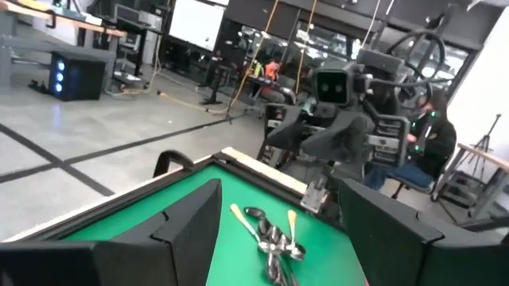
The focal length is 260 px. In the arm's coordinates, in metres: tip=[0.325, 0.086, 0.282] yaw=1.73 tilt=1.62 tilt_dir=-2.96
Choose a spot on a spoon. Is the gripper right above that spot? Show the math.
Spoon: pixel (267, 247)
Going straight down, the gripper lands: below the image
Error right in the image ≈ 0.105 m
Error up in the image ≈ 0.310 m
Image right, in the arm's axes = (cos(yaw), sin(yaw)) = (cos(1.73), sin(1.73)) = (-0.159, 0.987)
Image up, in the arm's axes = (-sin(yaw), cos(yaw)) = (-0.987, -0.159)
Move = error right * image right + error up * image up = 0.105 * (-0.159, 0.987) + 0.310 * (-0.987, -0.159) = (-0.323, 0.054) m
Goal = tip + move = (0.325, 0.086) + (-0.323, 0.054) = (0.002, 0.140) m
Distance to move = sqrt((-0.323)^2 + 0.054^2) = 0.327 m
Lined up (within 0.02 m)? 0.327 >= 0.02, so no
